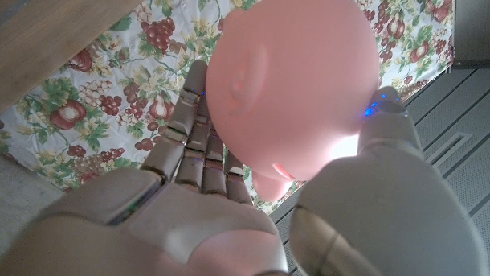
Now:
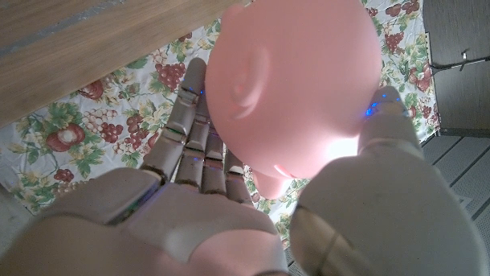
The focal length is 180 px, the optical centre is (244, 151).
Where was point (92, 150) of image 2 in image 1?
[97, 124]
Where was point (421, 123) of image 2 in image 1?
[432, 60]
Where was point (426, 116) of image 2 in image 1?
[438, 51]
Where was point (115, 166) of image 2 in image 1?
[122, 138]
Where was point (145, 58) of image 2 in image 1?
[128, 17]
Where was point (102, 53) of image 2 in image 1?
[82, 19]
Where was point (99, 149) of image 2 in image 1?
[103, 123]
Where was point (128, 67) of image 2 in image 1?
[112, 30]
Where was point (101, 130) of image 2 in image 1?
[100, 104]
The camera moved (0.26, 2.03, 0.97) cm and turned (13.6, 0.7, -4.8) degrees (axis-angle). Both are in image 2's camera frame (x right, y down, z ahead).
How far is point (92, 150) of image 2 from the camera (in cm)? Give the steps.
Match in image 1: (97, 124)
Lens distortion: small
With the camera's turn undone = (97, 124) rotated by (-13.6, -0.7, 4.8) degrees = (97, 155)
Disparity in x = 97 - 92 = 5 px, too small to triangulate
Estimated depth ≈ 54.2 cm
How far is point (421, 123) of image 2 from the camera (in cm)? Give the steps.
Match in image 1: (432, 60)
Lens distortion: small, but non-square pixels can throw off triangulation
Estimated depth ≈ 86.9 cm
